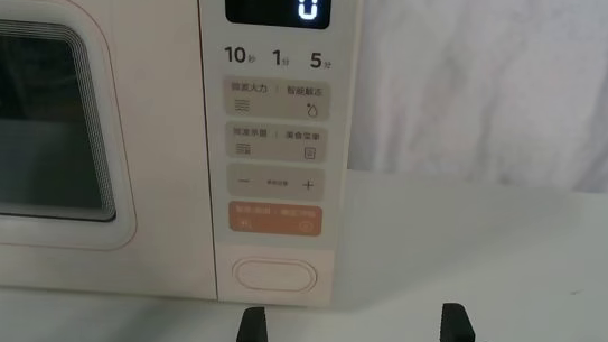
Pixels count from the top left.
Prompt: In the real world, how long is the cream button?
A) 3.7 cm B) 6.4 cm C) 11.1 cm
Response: B)

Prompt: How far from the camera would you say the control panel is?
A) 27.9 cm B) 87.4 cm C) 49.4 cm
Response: A)

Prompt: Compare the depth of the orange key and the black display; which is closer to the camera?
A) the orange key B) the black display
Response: B)

